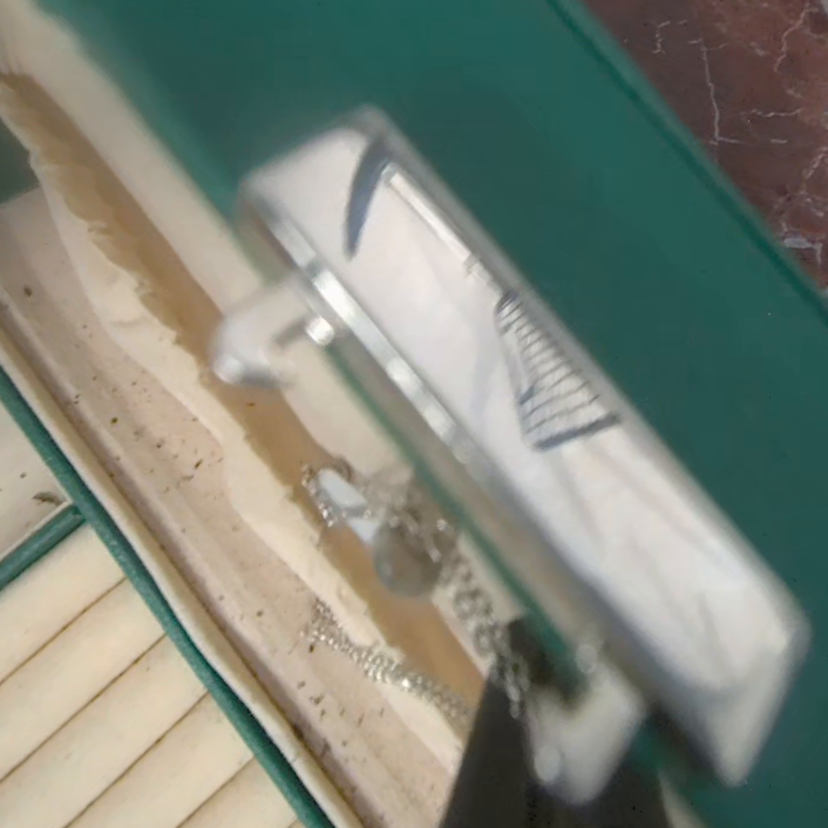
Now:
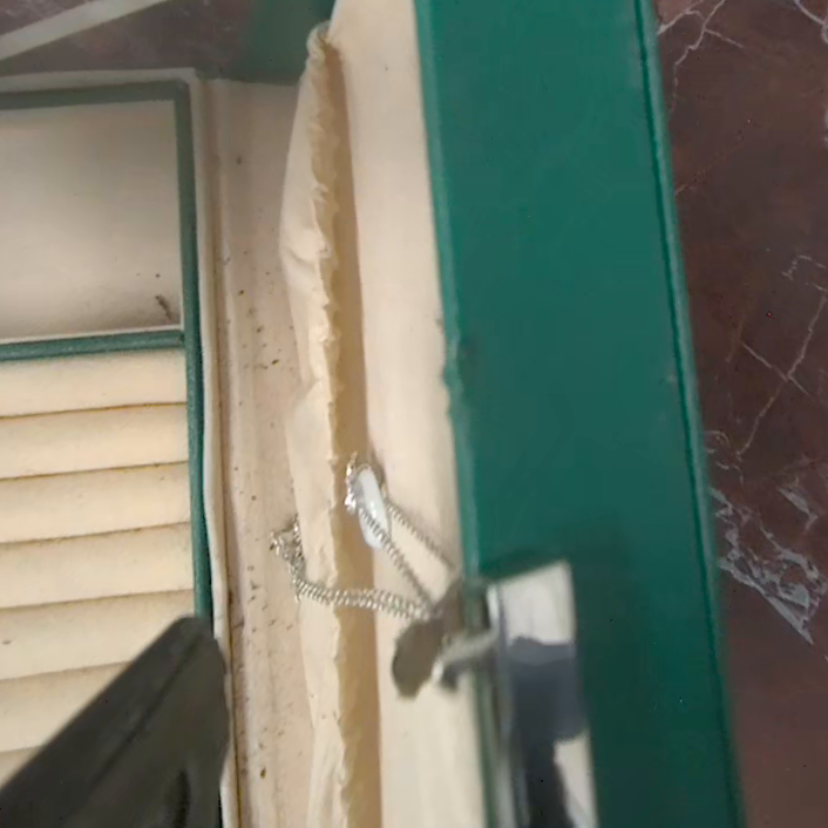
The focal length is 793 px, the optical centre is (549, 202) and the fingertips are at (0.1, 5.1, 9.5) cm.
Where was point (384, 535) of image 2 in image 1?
[379, 516]
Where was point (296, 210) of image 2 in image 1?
[92, 275]
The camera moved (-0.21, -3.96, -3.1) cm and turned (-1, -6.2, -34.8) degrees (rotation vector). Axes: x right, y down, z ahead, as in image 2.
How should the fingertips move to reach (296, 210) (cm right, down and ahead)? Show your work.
Same point in image 1: (92, 275)
Lens distortion: small
With the camera's turn undone = (92, 275) rotated by (1, 6.2, 34.8) degrees = (236, 23)
Disparity in y = 23 − 210 = -187 px
Pixels from centre = 23 − 202 = -179 px
Depth = (focal length × move down − pixels from centre × move ahead) / disparity = (793 × (-3.96) − (-179) × (-3.1)) / (-187) = (-3140.28 − 554.9) / (-187) = -3695.18 / (-187) = 19.8 cm
Right of the camera = (x − centre x) × depth / focal length = (296 − 549) × 19.8 / 793 = -6.3 cm
Down from the camera = (y − centre y) × depth / focal length = (210 − 202) × 19.8 / 793 = 0.2 cm
Offset = (right, down, depth) − fingertips = (-6.3, 0.2, 19.8) − (0.1, 5.1, 9.5) = (-6.4, -4.9, 10.3) cm
Would the fingertips close on that exact spot? no
